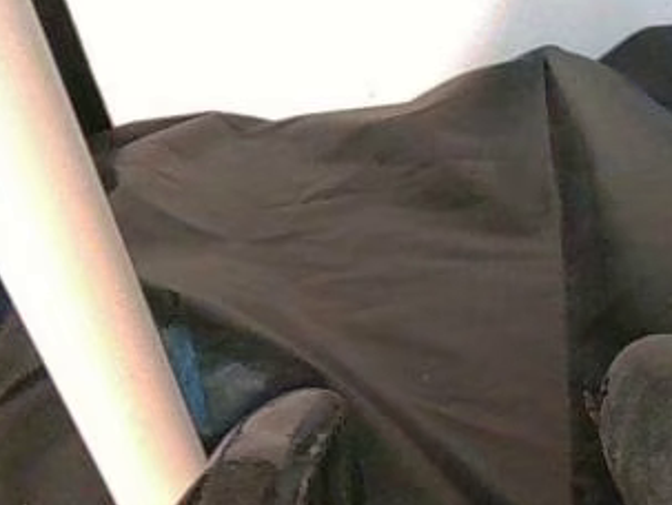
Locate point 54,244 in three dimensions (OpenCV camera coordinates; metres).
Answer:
(-0.053, -0.001, 0.175)

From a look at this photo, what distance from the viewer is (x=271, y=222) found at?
384mm

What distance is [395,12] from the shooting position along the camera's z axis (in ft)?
1.930

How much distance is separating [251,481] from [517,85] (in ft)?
1.245

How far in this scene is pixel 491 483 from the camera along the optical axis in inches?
7.73

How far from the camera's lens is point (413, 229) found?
335 mm

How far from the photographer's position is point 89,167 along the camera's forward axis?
17.9 cm

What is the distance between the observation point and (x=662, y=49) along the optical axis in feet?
1.525

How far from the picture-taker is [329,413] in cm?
9.1

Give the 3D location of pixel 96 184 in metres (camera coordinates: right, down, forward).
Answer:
(-0.046, -0.013, 0.182)

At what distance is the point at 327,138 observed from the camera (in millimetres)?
456

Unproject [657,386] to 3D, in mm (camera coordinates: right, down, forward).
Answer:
(32, 13, 88)

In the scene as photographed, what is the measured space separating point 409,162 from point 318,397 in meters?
0.304

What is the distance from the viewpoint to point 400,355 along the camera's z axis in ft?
0.838
